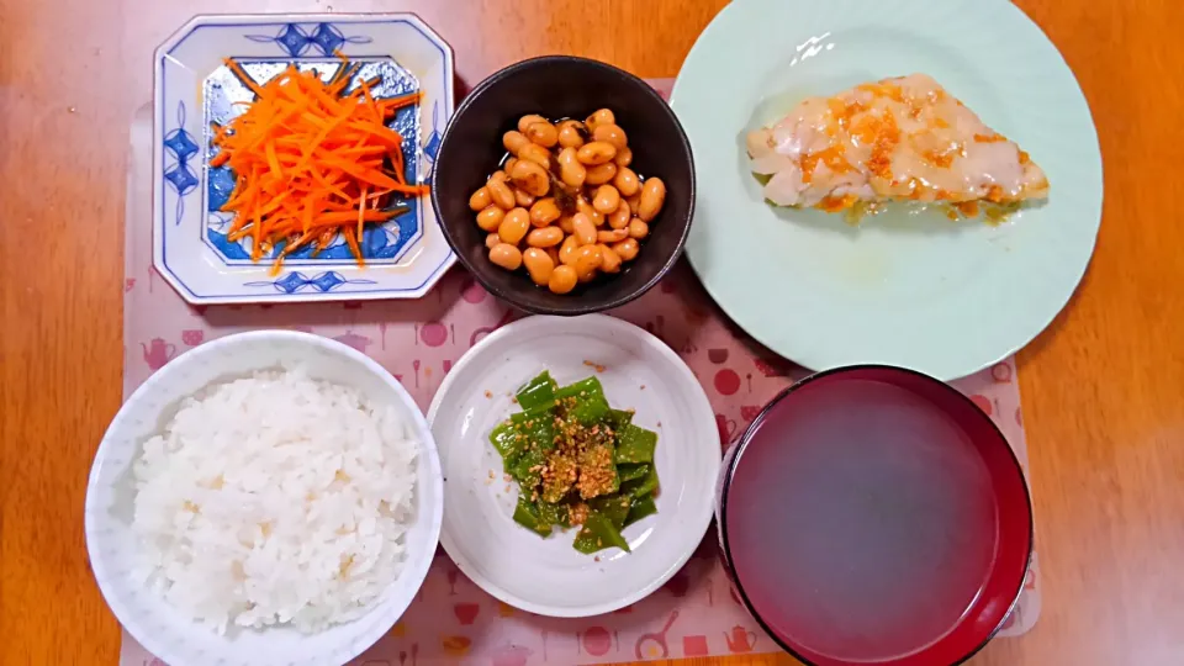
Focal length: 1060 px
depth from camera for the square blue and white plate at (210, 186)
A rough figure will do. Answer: ~46 cm
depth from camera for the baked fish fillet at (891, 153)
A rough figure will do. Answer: ~46 cm
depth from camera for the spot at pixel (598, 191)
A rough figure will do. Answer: ~43 cm
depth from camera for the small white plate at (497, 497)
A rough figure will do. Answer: ~46 cm
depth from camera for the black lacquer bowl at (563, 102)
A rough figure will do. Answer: ~44 cm
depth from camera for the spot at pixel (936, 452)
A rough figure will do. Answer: ~40 cm
